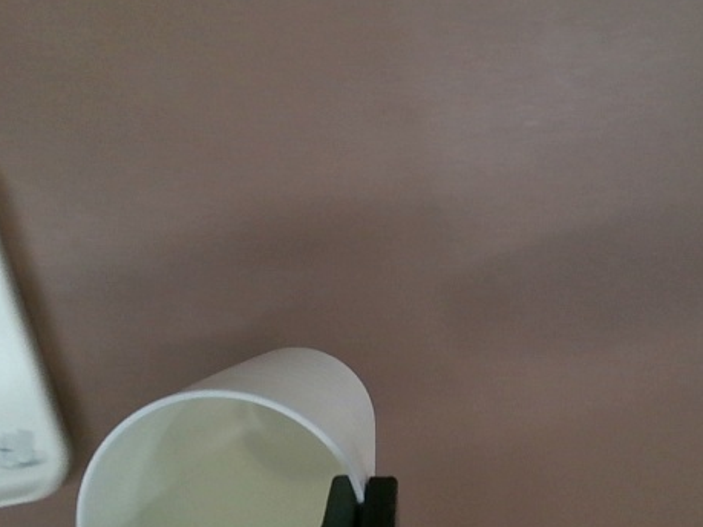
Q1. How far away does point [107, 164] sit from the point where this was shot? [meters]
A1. Around 0.361 metres.

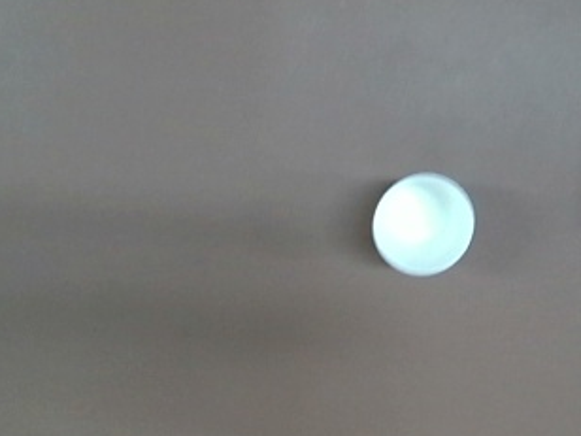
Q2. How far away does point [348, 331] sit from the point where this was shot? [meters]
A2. Around 0.655 metres.

